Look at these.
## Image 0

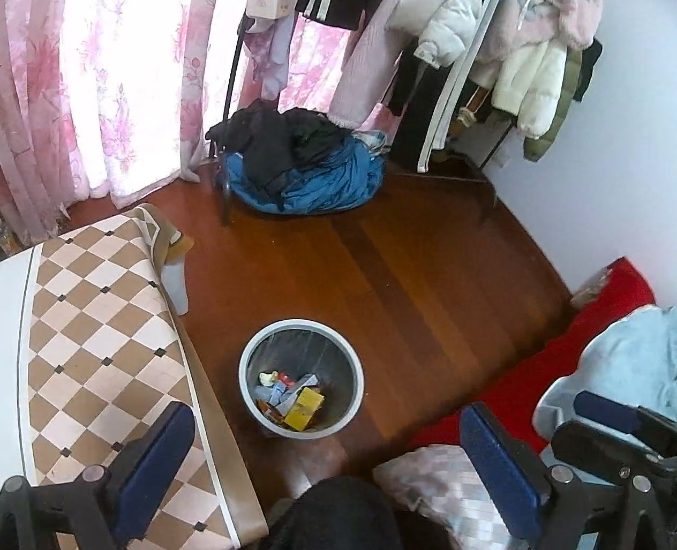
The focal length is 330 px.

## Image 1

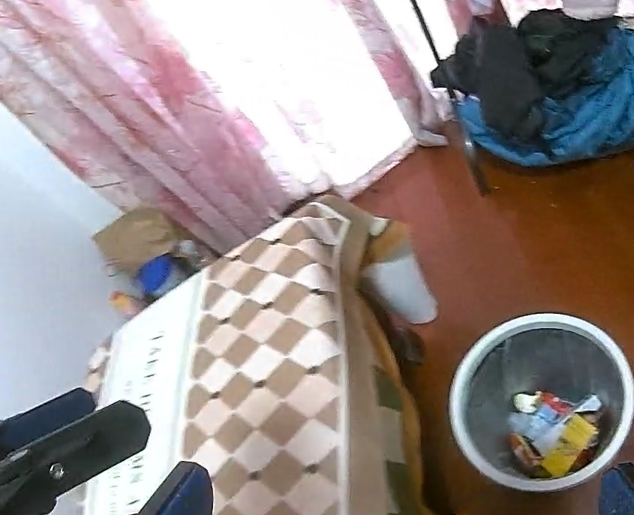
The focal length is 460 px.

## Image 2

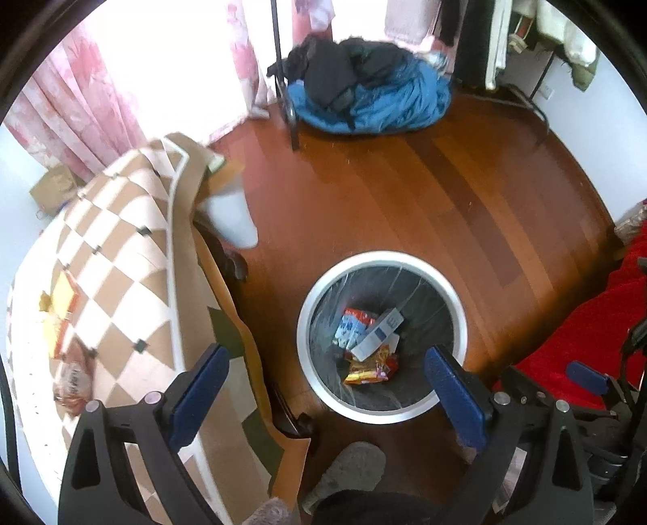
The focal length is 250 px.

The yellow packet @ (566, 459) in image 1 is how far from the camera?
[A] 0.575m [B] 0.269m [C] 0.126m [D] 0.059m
[A]
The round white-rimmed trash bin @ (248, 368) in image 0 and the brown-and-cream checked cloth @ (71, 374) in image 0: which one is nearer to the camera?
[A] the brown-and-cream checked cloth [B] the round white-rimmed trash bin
[A]
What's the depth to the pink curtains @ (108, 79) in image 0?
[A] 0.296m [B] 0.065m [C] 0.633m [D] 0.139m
[C]
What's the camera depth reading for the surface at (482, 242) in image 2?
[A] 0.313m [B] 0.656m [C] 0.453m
[B]
